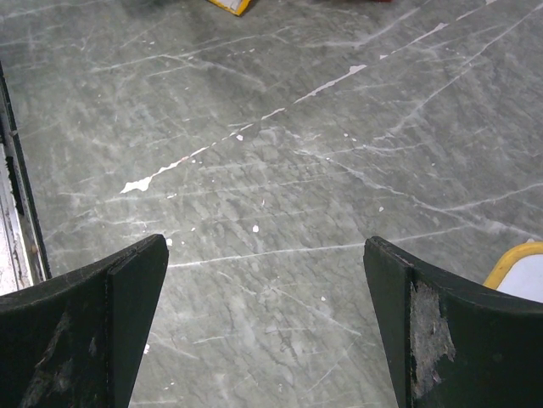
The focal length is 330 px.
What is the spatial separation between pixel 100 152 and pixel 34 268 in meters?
0.151

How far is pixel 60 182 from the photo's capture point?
402 mm

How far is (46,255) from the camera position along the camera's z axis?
1.225 ft

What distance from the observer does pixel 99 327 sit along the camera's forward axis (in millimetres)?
90

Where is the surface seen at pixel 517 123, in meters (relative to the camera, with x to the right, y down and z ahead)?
(0.258, -0.084, 0.355)

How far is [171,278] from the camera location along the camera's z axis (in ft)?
1.134

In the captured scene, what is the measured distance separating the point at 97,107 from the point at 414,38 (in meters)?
0.413

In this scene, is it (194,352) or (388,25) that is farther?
(388,25)

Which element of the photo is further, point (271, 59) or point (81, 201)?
point (271, 59)

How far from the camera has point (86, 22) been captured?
0.490 meters

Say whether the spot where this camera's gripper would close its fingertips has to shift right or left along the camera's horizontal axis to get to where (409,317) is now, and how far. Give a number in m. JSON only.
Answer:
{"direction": "right", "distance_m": 0.044}

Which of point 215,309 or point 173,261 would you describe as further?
point 173,261

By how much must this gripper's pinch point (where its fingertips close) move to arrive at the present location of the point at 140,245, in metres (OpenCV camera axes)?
(-0.049, 0.000, -0.024)

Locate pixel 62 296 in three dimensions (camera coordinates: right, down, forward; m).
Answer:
(-0.050, 0.022, 0.077)

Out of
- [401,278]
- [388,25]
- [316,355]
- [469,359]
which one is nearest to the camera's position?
[469,359]

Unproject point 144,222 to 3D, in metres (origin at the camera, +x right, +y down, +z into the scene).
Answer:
(-0.148, 0.023, 0.371)

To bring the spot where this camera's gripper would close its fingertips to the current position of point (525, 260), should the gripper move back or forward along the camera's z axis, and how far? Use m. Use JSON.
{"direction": "forward", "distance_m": 0.034}

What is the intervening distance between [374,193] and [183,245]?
0.209 metres

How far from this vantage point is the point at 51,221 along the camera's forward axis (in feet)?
1.267

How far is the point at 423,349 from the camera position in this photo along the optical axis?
3.66 inches

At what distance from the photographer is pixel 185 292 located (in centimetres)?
33.9

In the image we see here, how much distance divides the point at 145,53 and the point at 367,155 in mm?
331

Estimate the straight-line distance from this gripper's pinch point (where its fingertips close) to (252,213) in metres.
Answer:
0.210

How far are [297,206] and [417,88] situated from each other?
198 millimetres

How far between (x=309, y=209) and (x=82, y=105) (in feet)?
1.091

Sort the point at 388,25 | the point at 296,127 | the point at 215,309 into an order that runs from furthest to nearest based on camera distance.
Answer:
the point at 388,25, the point at 296,127, the point at 215,309

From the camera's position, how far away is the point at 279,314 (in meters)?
0.321
